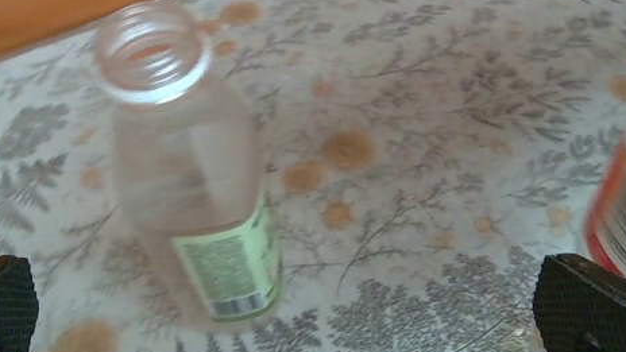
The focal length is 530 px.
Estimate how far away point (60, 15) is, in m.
0.56
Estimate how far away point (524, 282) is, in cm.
30.2
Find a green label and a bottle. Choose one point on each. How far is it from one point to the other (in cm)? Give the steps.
Green label: at (234, 265), depth: about 23.5 cm
Bottle: at (188, 169), depth: about 19.5 cm
Gap in the image plane: about 5.0 cm
Depth gap = 23.5 - 19.5 = 4.0 cm
Distance = sqrt(gap in the image plane^2 + depth gap^2) = sqrt(5.0^2 + 4.0^2) = 6.4 cm
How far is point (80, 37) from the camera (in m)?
0.52
